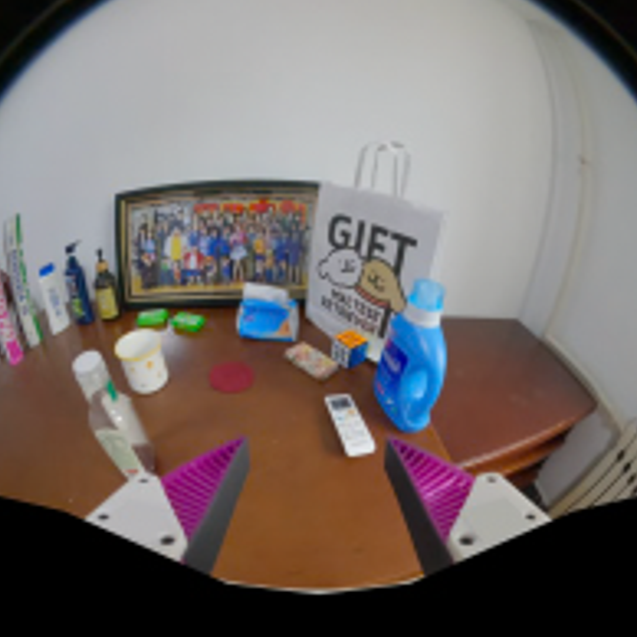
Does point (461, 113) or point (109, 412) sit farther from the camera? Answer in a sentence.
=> Point (461, 113) is the more distant one.
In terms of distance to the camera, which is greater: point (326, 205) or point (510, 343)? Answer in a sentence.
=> The farther one is point (510, 343).
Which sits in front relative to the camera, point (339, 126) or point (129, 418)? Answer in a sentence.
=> Point (129, 418) is closer to the camera.
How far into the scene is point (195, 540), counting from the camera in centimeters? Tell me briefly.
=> Somewhere near 5.8 cm.
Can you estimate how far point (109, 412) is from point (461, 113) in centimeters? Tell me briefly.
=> Looks like 112.1 cm.
